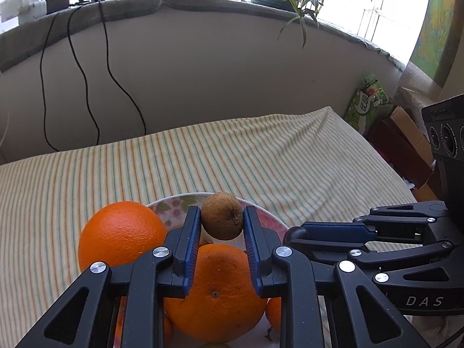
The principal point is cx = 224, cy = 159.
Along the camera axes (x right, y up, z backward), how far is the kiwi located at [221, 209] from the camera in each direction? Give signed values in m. 0.000, -0.028, -0.109
